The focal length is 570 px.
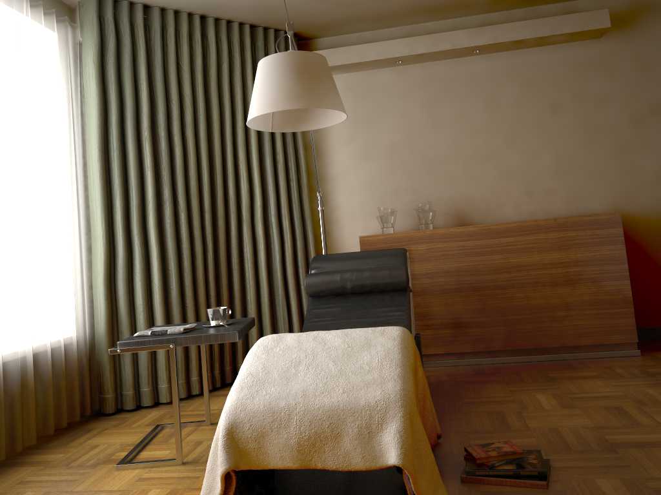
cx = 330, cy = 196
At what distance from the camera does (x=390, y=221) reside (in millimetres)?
3946

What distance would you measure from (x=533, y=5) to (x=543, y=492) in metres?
3.44

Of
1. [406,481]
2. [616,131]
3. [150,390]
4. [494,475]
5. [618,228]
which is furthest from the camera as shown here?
[616,131]

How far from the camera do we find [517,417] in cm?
257

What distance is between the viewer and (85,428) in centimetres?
301

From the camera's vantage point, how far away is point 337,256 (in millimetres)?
3352

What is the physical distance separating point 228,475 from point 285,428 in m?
0.25

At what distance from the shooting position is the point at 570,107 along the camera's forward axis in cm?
412

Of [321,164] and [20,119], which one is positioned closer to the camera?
[20,119]

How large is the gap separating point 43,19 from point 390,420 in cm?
279

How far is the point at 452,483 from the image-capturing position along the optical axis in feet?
6.38

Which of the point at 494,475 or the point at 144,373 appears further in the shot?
the point at 144,373

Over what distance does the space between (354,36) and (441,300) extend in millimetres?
2115

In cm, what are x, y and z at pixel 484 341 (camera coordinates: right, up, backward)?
(99, -94, -368)

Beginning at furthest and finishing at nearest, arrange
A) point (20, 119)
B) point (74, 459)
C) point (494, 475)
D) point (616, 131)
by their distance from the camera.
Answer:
point (616, 131), point (20, 119), point (74, 459), point (494, 475)

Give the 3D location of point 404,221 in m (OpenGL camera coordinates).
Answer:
(0.55, -0.19, -4.26)

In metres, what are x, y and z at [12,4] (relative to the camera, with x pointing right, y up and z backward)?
(-1.62, 0.98, -2.90)

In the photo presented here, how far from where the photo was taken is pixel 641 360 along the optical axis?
341 cm

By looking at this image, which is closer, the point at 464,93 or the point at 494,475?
the point at 494,475

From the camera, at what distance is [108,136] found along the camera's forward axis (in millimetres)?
3416

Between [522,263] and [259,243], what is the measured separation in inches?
68.8

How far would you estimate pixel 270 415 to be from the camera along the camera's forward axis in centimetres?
177

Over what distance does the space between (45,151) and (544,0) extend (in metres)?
3.45
